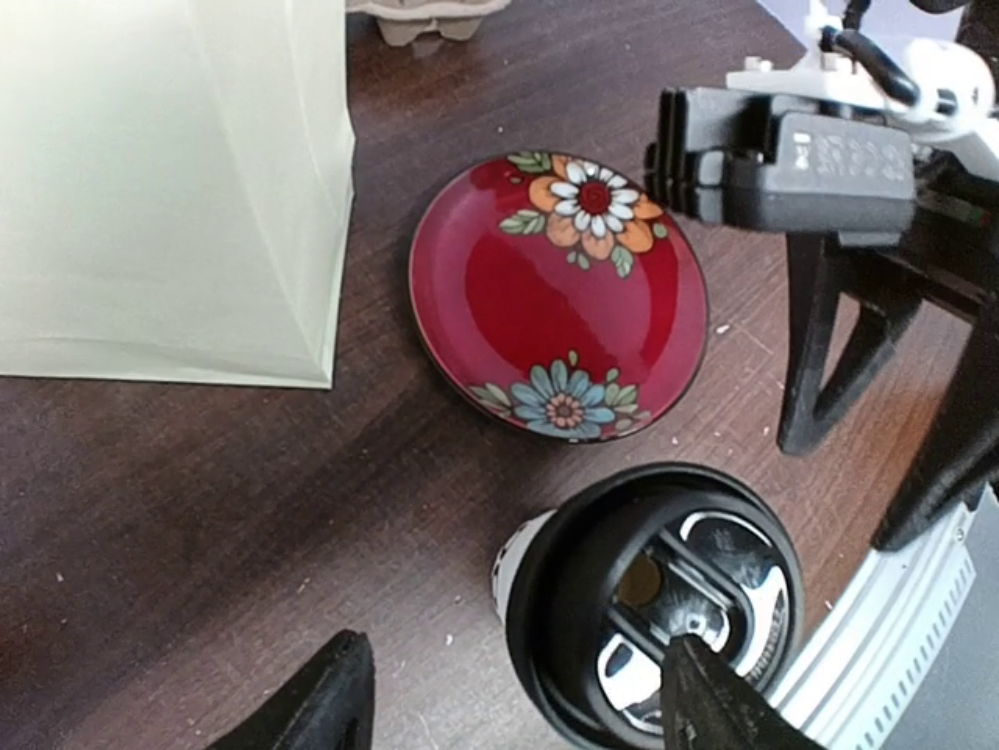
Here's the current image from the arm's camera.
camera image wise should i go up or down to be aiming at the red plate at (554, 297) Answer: up
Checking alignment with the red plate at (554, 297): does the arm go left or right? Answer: right
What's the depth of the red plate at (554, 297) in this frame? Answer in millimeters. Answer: 260 mm
